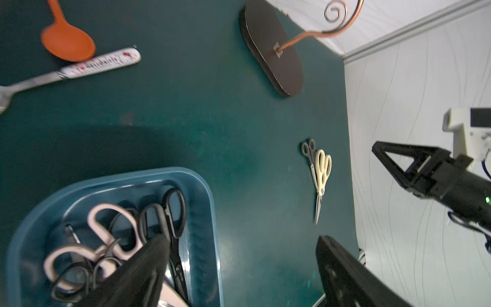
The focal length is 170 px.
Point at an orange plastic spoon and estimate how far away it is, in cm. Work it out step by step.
Pixel: (65, 41)
Edge pixels: (46, 48), (72, 25)
Apparent size = √((72 − 46)² + (48 − 25)²) = 35 px
Physical size ≈ 3.6 cm
Distance from the camera = focal length × physical size / apparent size = 170 × 3.6 / 35 = 17.5 cm
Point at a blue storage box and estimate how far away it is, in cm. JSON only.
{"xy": [137, 189], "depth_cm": 21.9}
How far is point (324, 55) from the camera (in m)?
0.572
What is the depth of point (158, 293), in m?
0.086
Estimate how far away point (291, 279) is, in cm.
40.3
